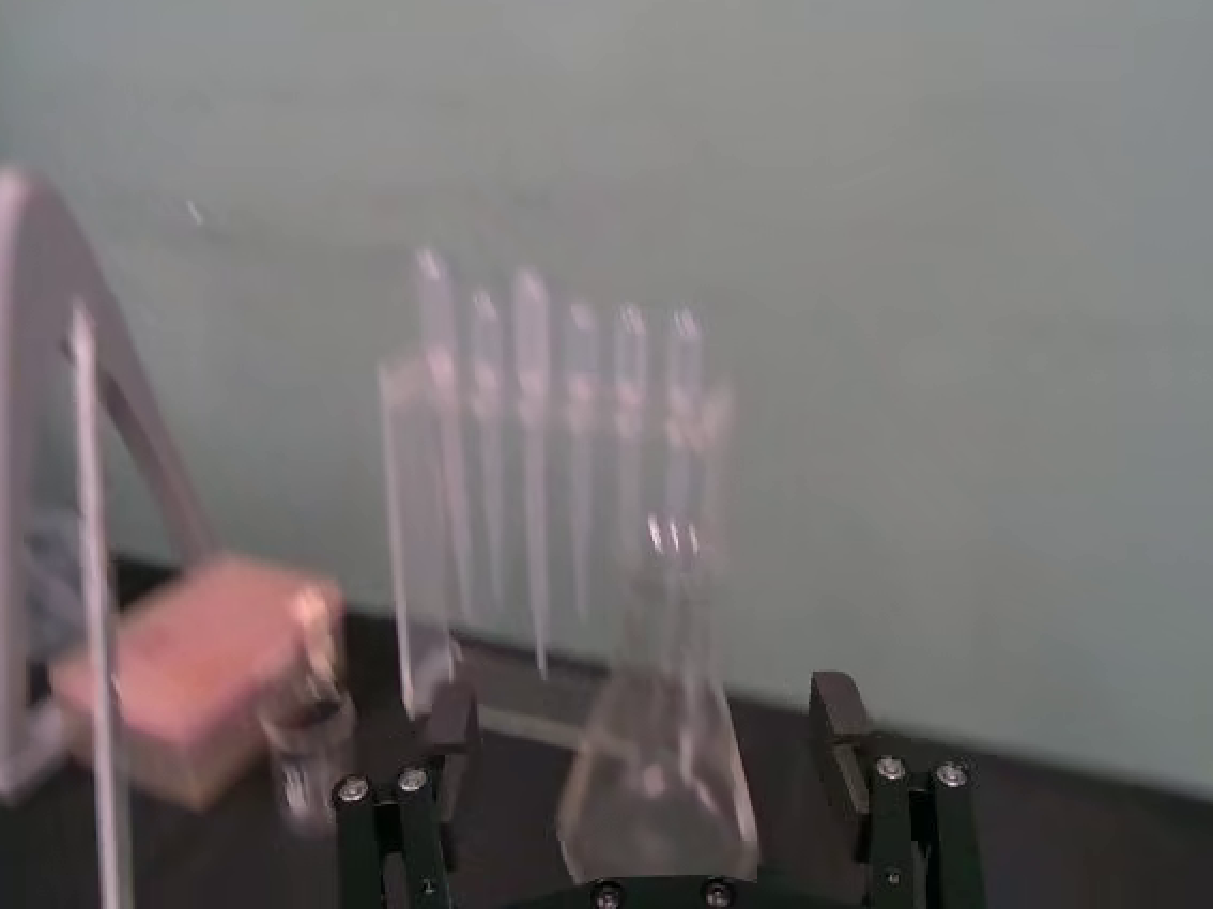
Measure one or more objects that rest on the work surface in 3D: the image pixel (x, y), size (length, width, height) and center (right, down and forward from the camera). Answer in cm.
1. small glass bottle: [309, 721], [10.0, 3.9, 4.9], [-14.6, 12.7, 41.7] cm

